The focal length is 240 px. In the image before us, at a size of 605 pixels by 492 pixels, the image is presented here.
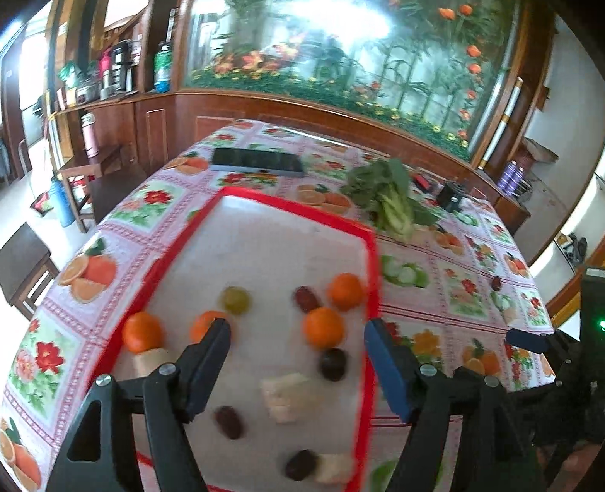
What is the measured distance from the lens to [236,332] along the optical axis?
18.8 cm

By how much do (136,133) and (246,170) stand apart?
1.140 m

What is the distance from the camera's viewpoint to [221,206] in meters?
0.287

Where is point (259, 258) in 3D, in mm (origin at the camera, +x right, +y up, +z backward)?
(-46, -13, -252)

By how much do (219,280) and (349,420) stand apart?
175 millimetres

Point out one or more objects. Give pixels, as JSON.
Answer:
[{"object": "pale floor", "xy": [72, 257]}]

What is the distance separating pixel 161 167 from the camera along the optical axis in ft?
4.015

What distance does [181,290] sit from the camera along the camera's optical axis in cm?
20.1

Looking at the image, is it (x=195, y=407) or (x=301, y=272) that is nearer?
(x=195, y=407)

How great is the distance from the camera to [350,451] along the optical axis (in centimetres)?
12.8

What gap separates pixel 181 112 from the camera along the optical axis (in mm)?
1052

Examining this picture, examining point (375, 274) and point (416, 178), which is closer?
point (375, 274)

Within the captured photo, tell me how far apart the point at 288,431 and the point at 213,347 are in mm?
114

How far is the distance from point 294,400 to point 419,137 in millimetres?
1390

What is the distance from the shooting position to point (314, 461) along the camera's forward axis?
0.372 feet

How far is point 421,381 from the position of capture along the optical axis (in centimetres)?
6.6

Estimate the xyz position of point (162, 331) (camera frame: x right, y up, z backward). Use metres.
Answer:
(-0.109, -0.066, -0.154)

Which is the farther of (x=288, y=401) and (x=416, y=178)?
(x=416, y=178)
